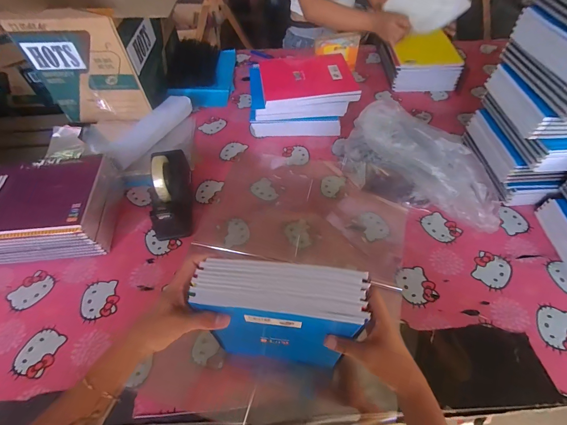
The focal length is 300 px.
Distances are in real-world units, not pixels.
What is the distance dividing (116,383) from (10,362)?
1.210ft

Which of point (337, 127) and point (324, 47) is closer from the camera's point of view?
point (337, 127)

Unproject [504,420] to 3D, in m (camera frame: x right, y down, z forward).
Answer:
(0.858, 0.808, 1.178)

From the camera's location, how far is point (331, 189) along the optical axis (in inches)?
30.95

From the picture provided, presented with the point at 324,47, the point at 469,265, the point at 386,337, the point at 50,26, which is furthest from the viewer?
the point at 324,47

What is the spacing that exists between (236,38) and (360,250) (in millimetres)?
2348

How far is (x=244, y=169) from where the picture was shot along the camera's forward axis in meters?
0.834

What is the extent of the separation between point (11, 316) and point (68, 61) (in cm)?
65.4

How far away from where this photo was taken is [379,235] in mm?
697

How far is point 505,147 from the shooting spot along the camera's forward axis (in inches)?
27.70

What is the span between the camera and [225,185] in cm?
79.9

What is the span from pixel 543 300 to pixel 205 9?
2.457m

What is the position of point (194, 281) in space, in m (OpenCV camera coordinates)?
(-0.107, 0.083, 0.364)

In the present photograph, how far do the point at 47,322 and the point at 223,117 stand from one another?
0.703 meters

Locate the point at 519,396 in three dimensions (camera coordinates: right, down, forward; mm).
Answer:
(394, 307, 506)

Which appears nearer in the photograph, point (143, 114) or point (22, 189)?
point (22, 189)

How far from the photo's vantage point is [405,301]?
1.978 feet

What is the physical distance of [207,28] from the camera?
2.470 m

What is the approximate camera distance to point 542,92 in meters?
0.594

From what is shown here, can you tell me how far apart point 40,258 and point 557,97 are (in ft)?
3.566

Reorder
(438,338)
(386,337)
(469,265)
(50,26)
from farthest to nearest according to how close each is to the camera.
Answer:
(50,26) > (469,265) > (438,338) > (386,337)

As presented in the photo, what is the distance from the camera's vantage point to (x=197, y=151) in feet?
2.875

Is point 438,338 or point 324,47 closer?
point 438,338
